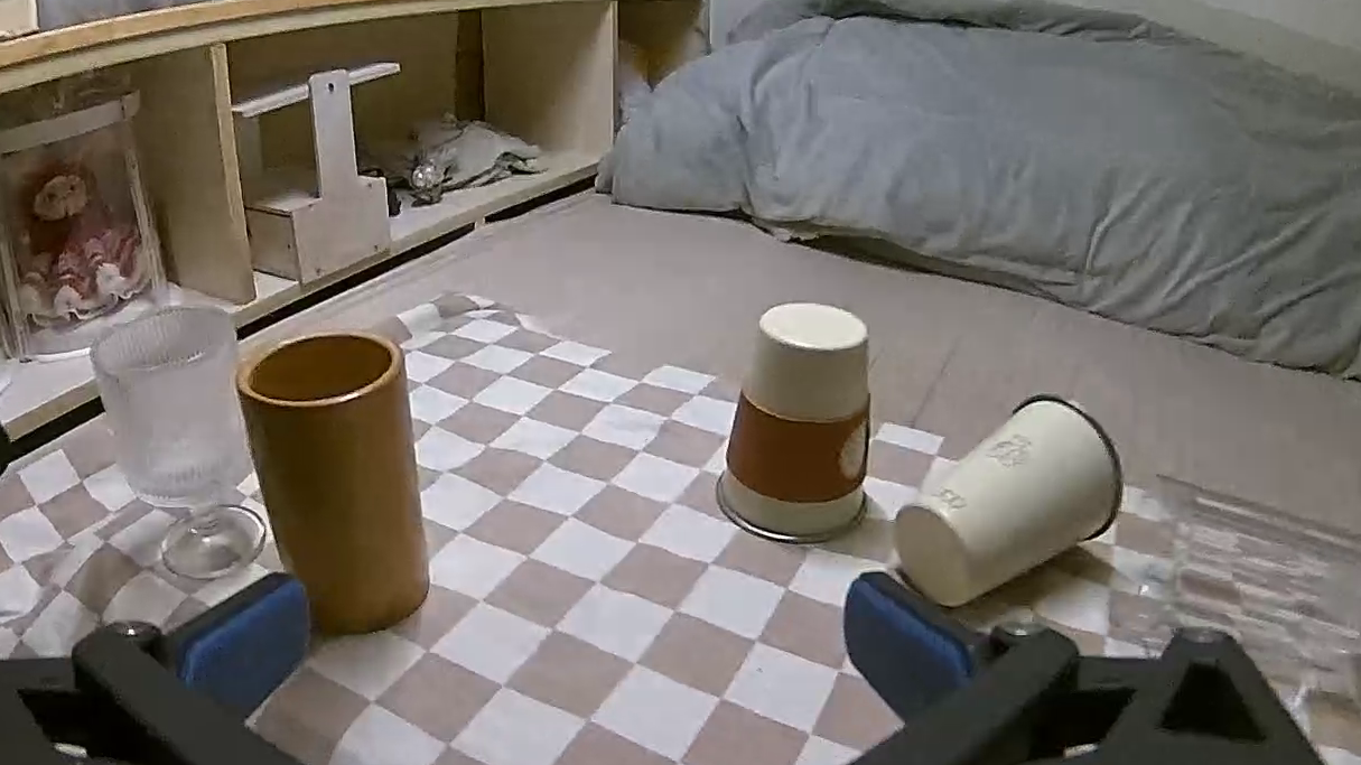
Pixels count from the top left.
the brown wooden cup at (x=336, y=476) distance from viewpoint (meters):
0.32
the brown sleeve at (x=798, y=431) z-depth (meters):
0.40
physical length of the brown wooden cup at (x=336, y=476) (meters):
0.14
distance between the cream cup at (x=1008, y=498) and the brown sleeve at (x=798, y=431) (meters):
0.11
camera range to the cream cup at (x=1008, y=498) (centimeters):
35
